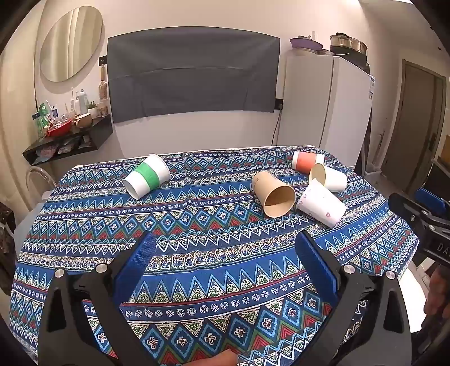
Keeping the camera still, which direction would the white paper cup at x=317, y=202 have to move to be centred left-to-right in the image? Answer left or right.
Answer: Left
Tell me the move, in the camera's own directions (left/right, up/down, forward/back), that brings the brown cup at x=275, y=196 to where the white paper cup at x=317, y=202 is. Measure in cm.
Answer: 6.8 cm right, 0.9 cm down and 6.1 cm back
